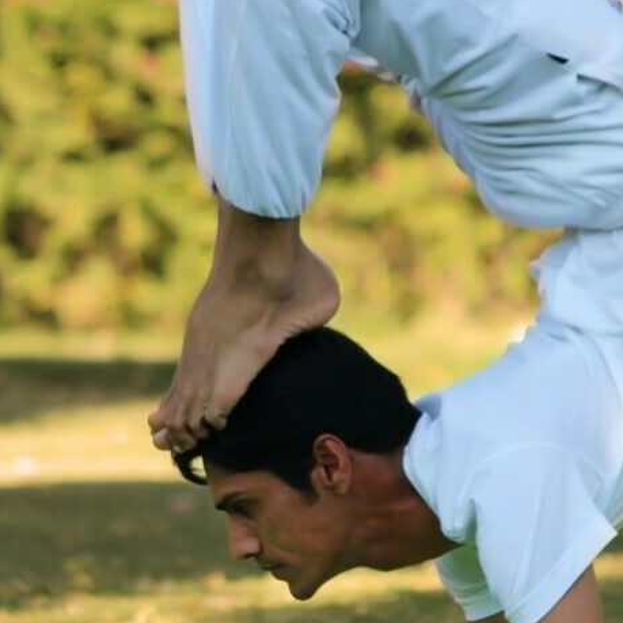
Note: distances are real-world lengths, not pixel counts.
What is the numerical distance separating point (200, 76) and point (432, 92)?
42 cm

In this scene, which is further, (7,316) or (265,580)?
(7,316)

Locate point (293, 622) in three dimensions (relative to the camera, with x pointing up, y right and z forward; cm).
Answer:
(-79, -4, 1209)

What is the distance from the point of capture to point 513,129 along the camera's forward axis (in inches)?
305

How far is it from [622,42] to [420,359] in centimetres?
1678

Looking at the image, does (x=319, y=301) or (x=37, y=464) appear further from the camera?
(x=37, y=464)

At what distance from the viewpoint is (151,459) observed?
19.8 meters

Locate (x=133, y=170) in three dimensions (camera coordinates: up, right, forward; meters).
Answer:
(0.82, -1.03, 27.66)

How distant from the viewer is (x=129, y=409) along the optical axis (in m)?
23.0

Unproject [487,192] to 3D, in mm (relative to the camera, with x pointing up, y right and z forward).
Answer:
(203, 299, 8123)

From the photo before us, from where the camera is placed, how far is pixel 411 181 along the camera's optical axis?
28.1 meters

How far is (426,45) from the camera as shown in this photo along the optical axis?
7.63 m

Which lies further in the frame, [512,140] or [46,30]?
[46,30]

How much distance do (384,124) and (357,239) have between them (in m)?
0.77

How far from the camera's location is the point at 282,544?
746 cm

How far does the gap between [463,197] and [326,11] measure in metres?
21.0

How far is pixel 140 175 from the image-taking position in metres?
27.7

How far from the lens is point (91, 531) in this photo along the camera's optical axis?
50.6 feet

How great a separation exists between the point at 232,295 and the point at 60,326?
69.2 feet

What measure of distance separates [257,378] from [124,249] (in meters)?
20.6

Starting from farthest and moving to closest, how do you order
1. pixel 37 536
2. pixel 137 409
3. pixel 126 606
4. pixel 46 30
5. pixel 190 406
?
pixel 46 30 → pixel 137 409 → pixel 37 536 → pixel 126 606 → pixel 190 406

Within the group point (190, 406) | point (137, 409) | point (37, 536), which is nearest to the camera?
point (190, 406)

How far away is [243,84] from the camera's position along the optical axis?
7.42 metres
